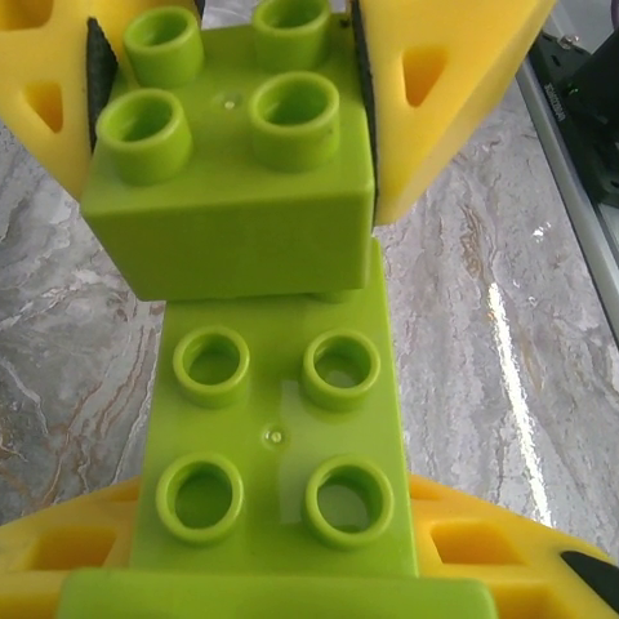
the green brick at (x=223, y=222) up/down offset (gripper frame): Up by 5.7 centimeters
the green brick at (x=223, y=222) depth estimate: 5.5 centimeters
side offset the green brick at (x=223, y=222): Left by 0.5 centimeters
